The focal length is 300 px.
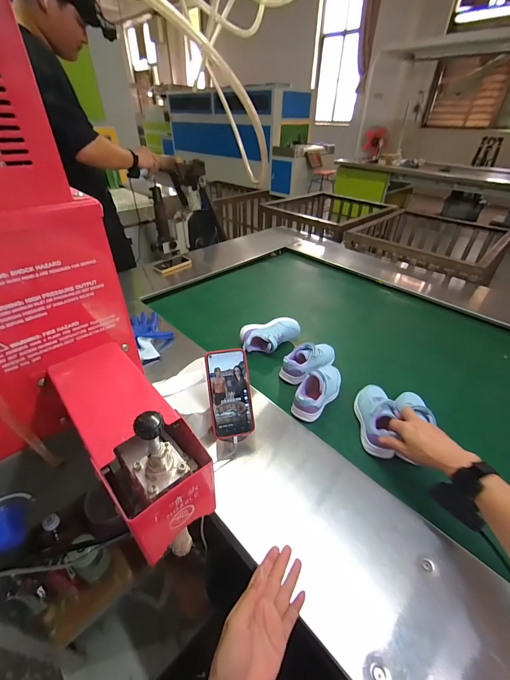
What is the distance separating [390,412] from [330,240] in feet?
3.961

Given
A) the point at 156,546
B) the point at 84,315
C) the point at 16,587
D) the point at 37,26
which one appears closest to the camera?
the point at 156,546

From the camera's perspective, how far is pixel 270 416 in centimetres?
64.1

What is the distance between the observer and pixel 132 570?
0.717 m

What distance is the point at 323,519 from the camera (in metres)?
0.507

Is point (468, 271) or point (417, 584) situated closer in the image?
point (417, 584)

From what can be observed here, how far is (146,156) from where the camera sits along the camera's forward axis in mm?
1216

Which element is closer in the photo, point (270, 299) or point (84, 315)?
point (84, 315)

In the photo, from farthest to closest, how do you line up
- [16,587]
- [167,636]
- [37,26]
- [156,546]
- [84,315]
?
[37,26]
[167,636]
[16,587]
[84,315]
[156,546]

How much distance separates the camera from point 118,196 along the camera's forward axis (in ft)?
5.856

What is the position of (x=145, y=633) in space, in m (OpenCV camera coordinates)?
(-0.293, 0.783, 0.788)

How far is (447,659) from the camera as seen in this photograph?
0.356 m

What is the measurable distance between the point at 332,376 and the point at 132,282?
114.4 centimetres

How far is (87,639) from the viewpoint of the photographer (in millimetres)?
772

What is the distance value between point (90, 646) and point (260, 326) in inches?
37.11

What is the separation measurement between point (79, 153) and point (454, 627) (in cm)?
141.0

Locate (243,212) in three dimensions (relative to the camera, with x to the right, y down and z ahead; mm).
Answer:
(-93, -992, 2301)

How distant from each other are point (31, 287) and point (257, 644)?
463mm

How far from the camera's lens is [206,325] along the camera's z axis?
0.985 m

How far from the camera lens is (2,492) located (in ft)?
1.126

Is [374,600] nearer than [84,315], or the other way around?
[84,315]

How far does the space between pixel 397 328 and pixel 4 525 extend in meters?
1.307

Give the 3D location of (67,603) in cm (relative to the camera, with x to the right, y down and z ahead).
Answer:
(-42.8, 60.1, 67.3)
